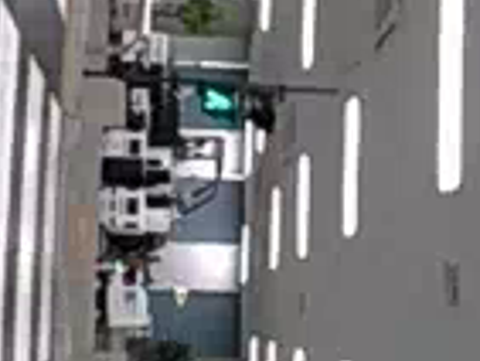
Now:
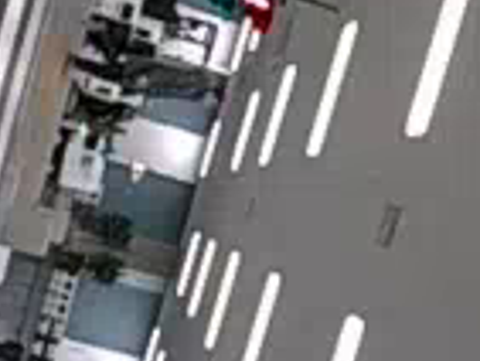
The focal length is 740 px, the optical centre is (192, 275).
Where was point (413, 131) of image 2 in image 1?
[447, 185]
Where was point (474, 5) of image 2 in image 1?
[471, 51]
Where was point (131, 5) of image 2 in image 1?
[137, 140]
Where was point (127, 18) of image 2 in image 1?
[136, 153]
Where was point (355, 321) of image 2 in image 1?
out of view
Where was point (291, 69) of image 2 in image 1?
[304, 158]
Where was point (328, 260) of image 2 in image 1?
[397, 335]
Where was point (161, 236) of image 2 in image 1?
[220, 352]
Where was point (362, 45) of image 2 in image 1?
[369, 117]
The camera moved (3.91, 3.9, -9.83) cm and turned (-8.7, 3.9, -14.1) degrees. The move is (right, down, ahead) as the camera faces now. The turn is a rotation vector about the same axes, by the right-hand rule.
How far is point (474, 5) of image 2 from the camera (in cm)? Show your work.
In image 1: (471, 51)
Lens distortion: small
With the camera's turn undone = (471, 51) rotated by (8.7, -3.9, 14.1) degrees = (489, 3)
Disparity in x = 489 - 474 = 15 px
Pixels from centre = 489 - 192 = 297 px
Depth = (focal length * move right - pixels from centre * move ahead) / disparity = (740 * 3.91 - 297 * (-9.83)) / 15 = (2893.4 - (-2919.51)) / 15 = 5812.91 / 15 = 387.5 cm
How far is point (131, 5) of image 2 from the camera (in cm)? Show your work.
In image 1: (137, 140)
Lens distortion: small
With the camera's turn undone = (137, 140) rotated by (8.7, -3.9, 14.1) degrees = (134, 3)
Disparity in x = 134 - 131 = 3 px, too small to triangulate
Estimated depth ≈ 708.6 cm
